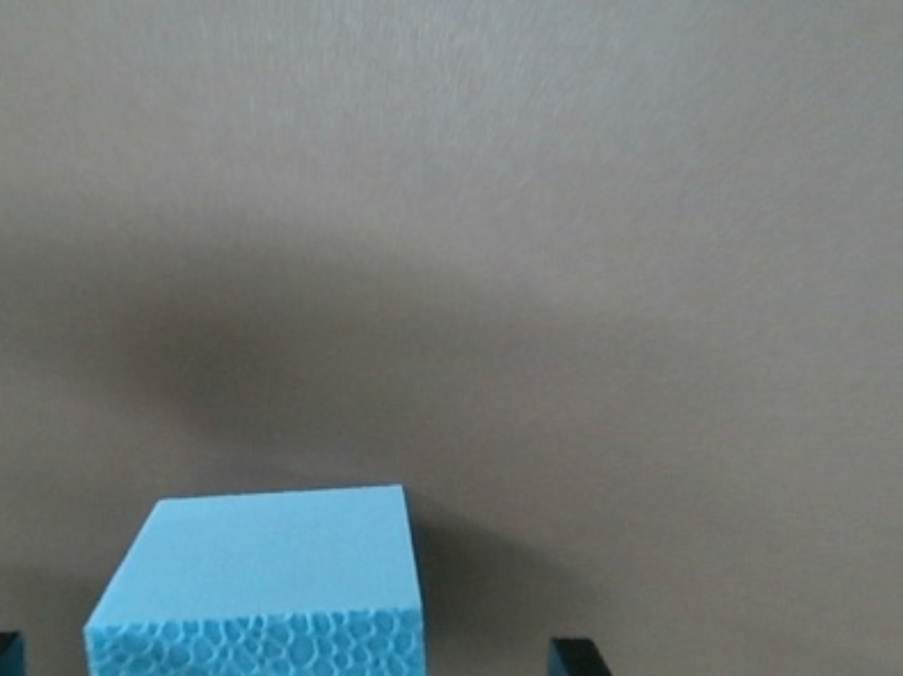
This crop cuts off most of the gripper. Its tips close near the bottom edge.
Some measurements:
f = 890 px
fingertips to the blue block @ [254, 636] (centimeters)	2.5
